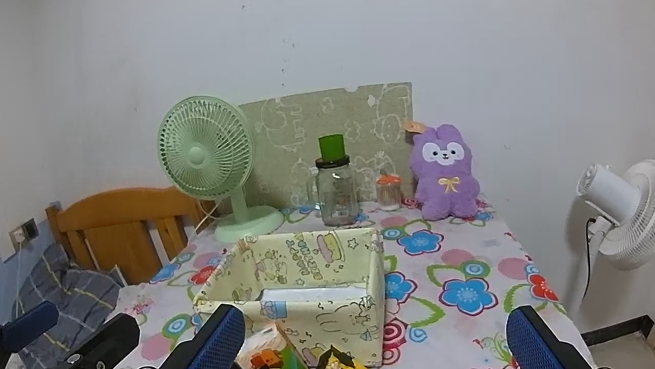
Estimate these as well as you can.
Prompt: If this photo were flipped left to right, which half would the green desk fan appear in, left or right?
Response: right

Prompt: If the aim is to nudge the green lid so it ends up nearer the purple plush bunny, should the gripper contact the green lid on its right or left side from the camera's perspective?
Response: left

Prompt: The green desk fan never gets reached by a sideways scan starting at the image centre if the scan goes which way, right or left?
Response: right

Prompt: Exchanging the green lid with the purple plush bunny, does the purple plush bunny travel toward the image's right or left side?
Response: left

